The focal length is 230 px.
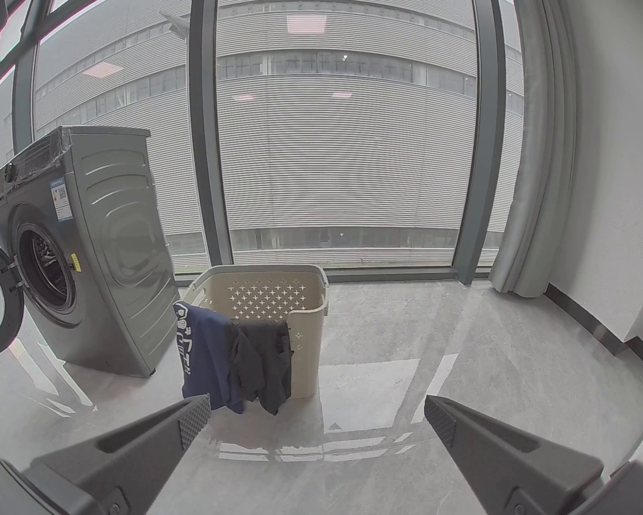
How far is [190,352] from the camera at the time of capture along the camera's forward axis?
1.567ft

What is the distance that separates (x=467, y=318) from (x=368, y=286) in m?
0.564

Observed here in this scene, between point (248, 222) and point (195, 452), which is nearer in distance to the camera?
point (195, 452)

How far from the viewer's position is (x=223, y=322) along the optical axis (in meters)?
0.477

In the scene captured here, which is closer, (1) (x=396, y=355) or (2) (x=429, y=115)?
(1) (x=396, y=355)

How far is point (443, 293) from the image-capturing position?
125.0cm

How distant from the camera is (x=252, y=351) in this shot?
0.474 meters

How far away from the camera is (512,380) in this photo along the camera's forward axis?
64.7 cm

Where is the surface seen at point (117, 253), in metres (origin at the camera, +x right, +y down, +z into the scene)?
(-0.614, -0.027, 0.548)

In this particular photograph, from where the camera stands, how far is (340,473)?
0.421 metres

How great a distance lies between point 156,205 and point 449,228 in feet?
5.148

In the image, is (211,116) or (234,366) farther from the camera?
(211,116)

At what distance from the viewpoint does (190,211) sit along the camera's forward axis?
1.172 m

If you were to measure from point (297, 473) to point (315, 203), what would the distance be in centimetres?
116.7

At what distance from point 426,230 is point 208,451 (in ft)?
4.900

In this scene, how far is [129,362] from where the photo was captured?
0.583m

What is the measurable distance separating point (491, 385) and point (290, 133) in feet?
4.568

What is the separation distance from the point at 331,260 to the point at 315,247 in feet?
0.426

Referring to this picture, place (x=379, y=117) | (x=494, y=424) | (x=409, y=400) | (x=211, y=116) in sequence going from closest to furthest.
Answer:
(x=494, y=424) < (x=409, y=400) < (x=211, y=116) < (x=379, y=117)

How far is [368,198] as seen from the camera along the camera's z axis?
1262 millimetres

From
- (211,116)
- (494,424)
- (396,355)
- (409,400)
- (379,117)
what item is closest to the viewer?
(494,424)

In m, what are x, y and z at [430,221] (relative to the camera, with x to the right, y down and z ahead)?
(0.669, -0.230, 1.346)

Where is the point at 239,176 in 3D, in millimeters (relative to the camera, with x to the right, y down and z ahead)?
(-423, -434, 1144)
